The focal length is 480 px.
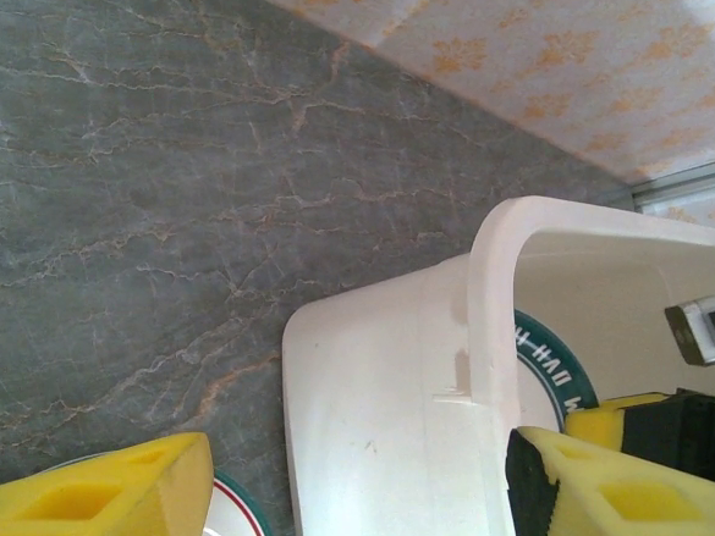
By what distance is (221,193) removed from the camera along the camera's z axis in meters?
0.296

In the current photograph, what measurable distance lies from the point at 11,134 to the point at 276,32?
19.1 centimetres

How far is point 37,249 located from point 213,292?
0.091 meters

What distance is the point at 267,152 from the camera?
1.058 ft

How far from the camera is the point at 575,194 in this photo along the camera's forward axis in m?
0.603

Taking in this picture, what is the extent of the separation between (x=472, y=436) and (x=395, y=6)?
324 millimetres

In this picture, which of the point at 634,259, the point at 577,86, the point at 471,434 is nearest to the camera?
the point at 471,434

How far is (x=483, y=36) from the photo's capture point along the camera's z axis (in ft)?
1.310

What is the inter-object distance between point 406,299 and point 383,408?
5.0 centimetres

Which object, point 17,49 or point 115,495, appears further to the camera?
point 17,49

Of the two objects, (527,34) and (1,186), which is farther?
(527,34)

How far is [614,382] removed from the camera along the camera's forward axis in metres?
0.424

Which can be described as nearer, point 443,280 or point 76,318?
point 443,280

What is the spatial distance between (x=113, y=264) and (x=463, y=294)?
0.598ft

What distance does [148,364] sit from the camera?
0.253 m

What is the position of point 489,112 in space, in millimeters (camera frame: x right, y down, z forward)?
(139, -163, 508)

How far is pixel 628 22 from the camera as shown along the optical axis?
0.392 m

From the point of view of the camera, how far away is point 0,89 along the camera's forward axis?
231 mm

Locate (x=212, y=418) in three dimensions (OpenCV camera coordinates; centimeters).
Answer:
(-8.2, 8.5, 26.9)

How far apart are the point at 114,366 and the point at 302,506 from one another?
0.442 ft

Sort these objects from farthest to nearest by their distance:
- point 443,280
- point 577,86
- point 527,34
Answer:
point 577,86 > point 527,34 > point 443,280

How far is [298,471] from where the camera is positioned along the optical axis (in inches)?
11.15

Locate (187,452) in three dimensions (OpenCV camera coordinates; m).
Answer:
(-0.029, 0.032, 0.082)
